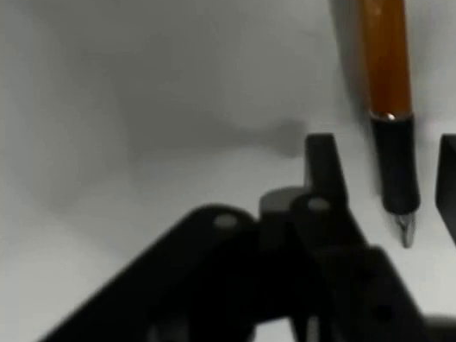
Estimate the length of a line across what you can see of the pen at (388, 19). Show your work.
Real size: about 1.2 cm
Edges: (358, 21), (405, 18)
Size in the image = sqrt((405 - 358)^2 + (21 - 18)^2) = 47 px
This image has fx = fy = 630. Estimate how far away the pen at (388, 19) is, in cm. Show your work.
Distance from the camera = focal length * real size / size in the image = 630 * 1.2 / 47 = 16.1 cm
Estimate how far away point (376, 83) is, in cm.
17.5
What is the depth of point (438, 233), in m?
0.21
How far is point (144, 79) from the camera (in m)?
0.17
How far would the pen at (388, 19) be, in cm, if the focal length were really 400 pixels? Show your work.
Distance from the camera = focal length * real size / size in the image = 400 * 1.2 / 47 = 10.2 cm
